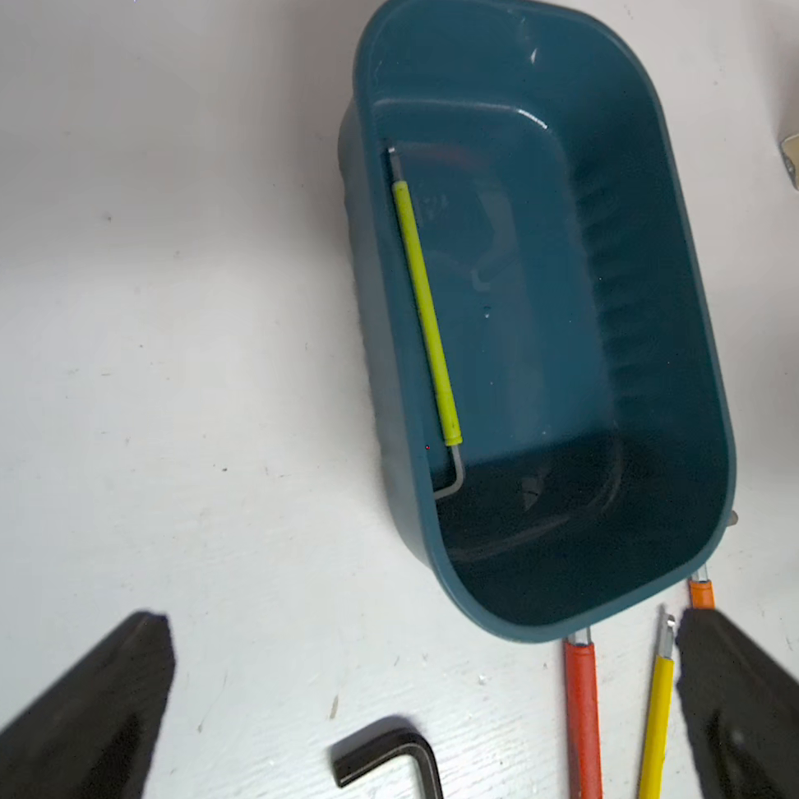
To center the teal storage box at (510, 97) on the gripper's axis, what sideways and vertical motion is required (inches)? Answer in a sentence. Aligning the claw with the teal storage box at (510, 97) in the tool frame takes 2 in to the right and 2 in up.
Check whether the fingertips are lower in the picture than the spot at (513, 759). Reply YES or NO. NO.
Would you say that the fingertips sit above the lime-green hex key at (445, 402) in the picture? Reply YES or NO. NO.
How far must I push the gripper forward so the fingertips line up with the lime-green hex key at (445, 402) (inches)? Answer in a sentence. Only counting the approach direction, the lime-green hex key at (445, 402) is forward of the fingertip plane by 6 in.
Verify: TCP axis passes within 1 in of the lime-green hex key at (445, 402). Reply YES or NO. NO
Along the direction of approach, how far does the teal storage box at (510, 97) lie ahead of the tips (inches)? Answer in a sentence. The approach depth from the fingertips to the teal storage box at (510, 97) is about 10 in.
